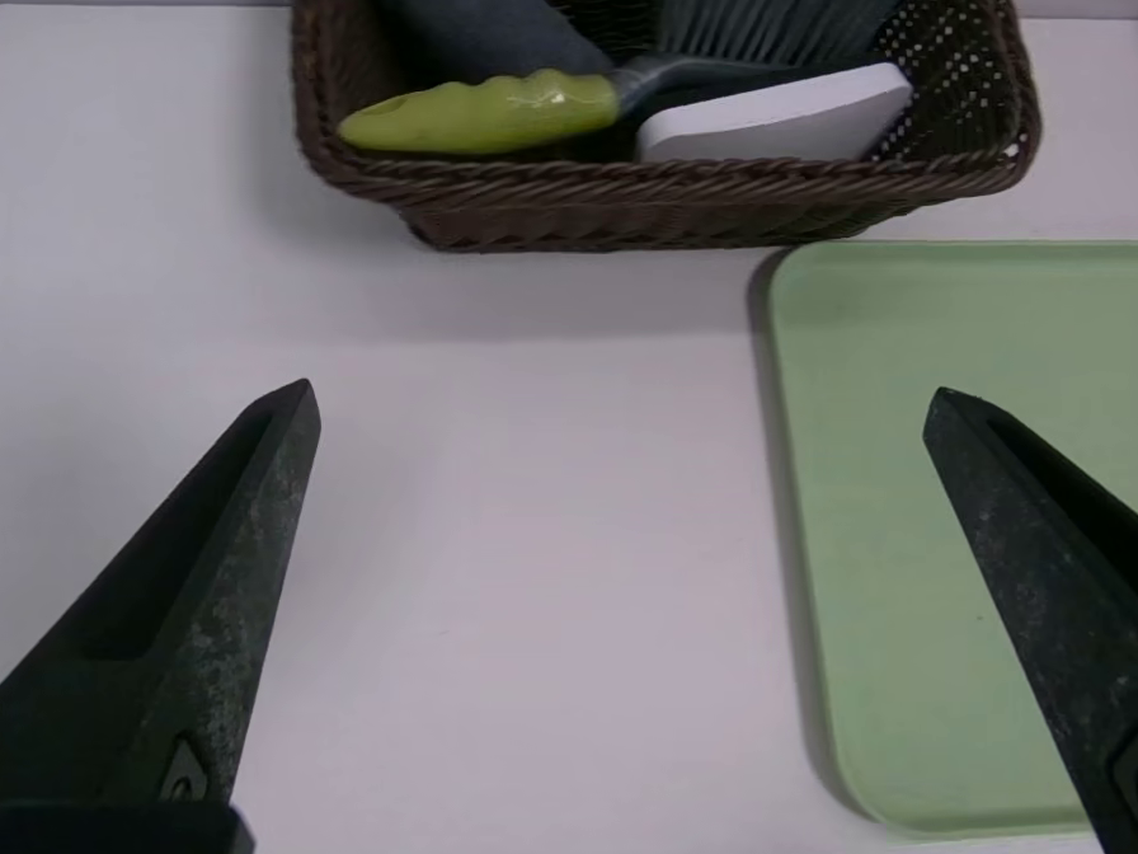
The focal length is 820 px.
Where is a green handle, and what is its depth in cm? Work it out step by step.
Position in the image: (479, 113)
Edge pixels: (473, 84), (482, 154)
Apparent span = √((482 - 473)² + (154 - 84)²) = 71 px
Actual span ≈ 2.7 cm
Depth = focal length × actual span / apparent span = 820 × 2.7 / 71 = 31.2 cm
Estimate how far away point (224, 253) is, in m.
0.403
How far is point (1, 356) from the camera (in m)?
0.377
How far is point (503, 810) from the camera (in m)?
0.317
